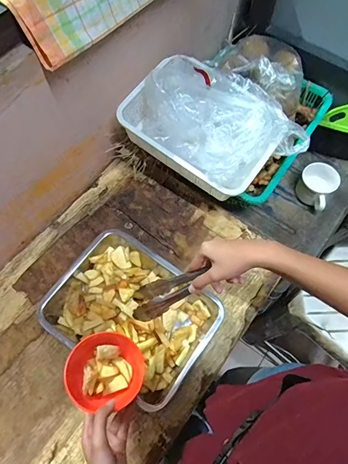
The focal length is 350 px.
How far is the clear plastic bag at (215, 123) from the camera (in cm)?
65.2
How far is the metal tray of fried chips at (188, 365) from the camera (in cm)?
62.0
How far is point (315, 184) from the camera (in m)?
0.772
